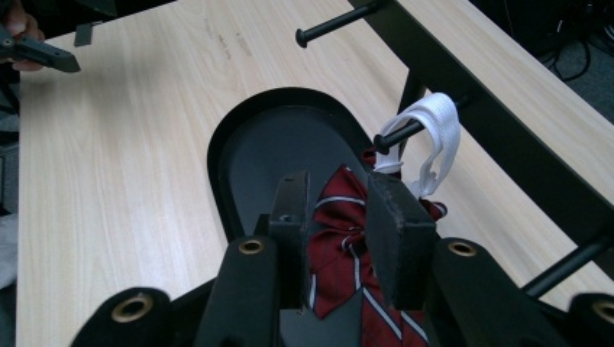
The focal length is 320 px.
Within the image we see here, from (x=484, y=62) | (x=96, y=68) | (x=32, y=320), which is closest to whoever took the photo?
(x=32, y=320)

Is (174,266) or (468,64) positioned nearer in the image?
(174,266)

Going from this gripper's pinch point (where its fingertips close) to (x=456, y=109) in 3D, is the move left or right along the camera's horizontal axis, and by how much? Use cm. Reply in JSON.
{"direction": "right", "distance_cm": 5.1}

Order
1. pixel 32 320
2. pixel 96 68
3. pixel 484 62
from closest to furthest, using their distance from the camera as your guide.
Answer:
pixel 32 320, pixel 484 62, pixel 96 68

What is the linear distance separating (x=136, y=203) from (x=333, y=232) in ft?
0.66

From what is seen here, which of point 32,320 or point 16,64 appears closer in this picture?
point 32,320

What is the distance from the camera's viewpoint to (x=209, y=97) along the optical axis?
1.239 feet

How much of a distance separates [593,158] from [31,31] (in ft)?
1.91

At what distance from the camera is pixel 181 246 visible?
0.961 ft

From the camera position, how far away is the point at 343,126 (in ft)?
1.10

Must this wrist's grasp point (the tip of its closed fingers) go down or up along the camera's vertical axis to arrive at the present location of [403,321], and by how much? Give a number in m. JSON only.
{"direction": "down", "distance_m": 0.107}

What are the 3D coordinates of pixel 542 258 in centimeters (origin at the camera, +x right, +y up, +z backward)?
(20.3, -7.3, -26.9)

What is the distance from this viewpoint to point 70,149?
35.3 cm

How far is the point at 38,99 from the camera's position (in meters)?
0.39

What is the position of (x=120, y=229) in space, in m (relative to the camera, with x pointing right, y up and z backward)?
(-0.180, -0.054, -0.304)

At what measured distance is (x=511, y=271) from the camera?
10.49 inches

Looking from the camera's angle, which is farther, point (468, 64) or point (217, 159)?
point (468, 64)

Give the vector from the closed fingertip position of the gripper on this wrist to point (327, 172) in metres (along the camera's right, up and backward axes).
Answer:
(0.013, 0.007, -0.204)

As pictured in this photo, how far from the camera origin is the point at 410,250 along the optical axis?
2.80 inches

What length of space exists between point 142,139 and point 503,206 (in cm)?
38.0

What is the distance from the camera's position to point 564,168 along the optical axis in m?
0.10

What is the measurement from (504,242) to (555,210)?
0.632 ft

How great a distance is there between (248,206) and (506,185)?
0.818ft

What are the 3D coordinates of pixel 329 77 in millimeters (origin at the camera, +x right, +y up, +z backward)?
(28, 116, -381)

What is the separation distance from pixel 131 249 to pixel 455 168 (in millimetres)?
323

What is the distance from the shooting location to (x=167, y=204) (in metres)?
0.31

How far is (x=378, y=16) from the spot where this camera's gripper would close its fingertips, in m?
0.10
